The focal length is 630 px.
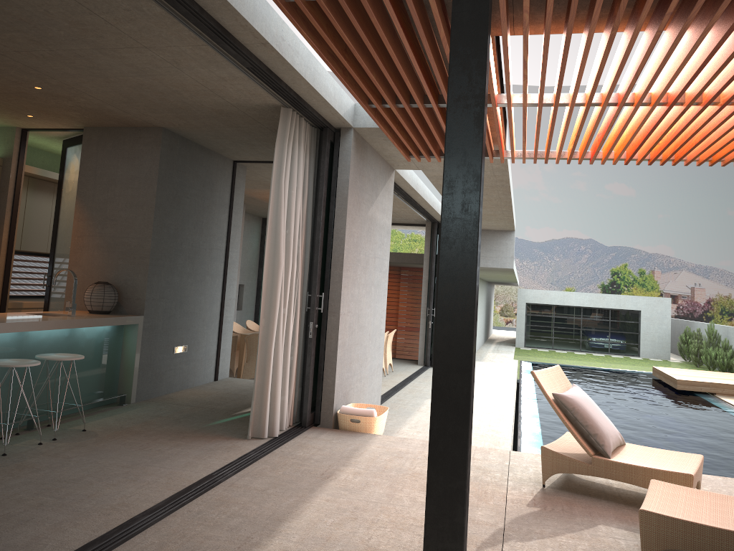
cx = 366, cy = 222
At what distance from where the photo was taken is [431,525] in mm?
1939

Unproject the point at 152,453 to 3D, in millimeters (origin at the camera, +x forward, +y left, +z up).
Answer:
(4793, 1624, -1750)

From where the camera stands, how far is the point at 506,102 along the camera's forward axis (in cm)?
478

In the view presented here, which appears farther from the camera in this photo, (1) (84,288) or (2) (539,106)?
(1) (84,288)

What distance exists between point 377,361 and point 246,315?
27.1 feet

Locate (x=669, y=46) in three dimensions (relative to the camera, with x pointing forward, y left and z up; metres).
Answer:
(3.46, -1.66, 0.96)

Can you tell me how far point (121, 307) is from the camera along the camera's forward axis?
22.3 feet

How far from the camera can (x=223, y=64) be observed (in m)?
4.76

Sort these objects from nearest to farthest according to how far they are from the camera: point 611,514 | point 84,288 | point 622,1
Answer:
point 622,1 → point 611,514 → point 84,288

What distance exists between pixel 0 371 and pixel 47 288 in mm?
2813

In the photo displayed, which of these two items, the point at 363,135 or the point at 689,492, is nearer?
the point at 689,492

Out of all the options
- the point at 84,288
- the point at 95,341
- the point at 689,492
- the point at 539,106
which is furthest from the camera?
the point at 84,288

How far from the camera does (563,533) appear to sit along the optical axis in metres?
3.76

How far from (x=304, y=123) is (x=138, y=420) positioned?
3188 mm

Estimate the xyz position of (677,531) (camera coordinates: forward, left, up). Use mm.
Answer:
(3285, -1608, -1601)

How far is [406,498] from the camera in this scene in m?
4.20

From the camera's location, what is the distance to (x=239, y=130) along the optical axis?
6850 mm

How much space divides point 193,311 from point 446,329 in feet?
20.5

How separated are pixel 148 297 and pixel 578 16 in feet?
17.0

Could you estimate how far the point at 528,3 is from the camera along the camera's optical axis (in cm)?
304

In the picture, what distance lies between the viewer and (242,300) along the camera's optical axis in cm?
1532

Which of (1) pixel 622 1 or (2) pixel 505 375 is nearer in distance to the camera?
(1) pixel 622 1

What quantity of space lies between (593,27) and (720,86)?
1349mm
